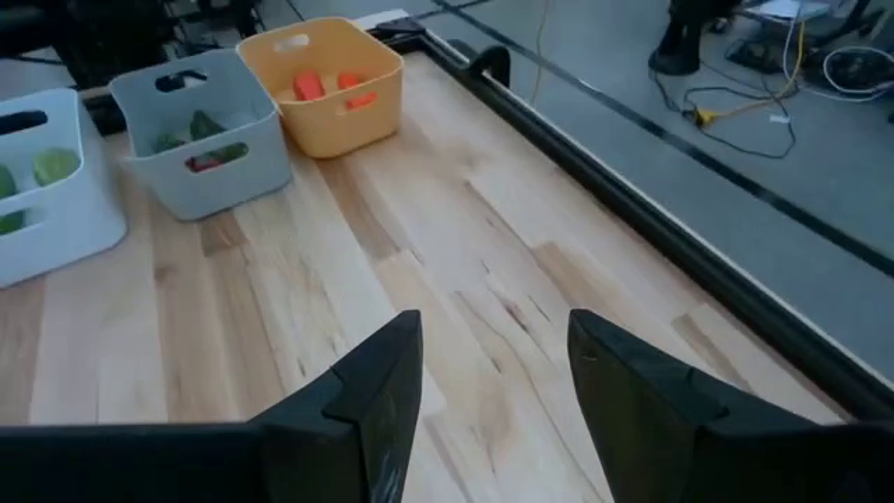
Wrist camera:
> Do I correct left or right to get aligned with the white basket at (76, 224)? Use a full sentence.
Relative to the gripper, the white basket at (76, 224) is on the left.
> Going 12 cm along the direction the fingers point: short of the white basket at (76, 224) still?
yes
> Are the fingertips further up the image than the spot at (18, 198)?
No.
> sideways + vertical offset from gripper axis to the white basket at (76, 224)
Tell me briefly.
It's 34.2 cm to the left and 5.7 cm down.
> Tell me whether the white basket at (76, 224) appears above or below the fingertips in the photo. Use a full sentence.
The white basket at (76, 224) appears above the fingertips in the photo.
